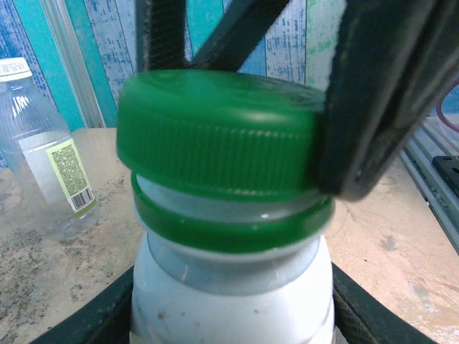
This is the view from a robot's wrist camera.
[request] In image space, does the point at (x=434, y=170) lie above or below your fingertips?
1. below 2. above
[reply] 2. above
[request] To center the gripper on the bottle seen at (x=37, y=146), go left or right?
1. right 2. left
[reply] 2. left
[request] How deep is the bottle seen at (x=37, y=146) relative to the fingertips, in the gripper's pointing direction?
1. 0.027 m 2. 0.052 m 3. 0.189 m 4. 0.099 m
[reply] 3. 0.189 m
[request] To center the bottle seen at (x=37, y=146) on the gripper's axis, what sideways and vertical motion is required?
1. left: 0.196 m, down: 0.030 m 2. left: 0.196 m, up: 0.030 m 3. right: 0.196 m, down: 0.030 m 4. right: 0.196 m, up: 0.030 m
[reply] 1. left: 0.196 m, down: 0.030 m
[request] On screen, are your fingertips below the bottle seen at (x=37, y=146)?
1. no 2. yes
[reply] 2. yes
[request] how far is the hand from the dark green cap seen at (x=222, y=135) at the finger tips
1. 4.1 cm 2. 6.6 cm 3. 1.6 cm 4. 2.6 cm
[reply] 2. 6.6 cm
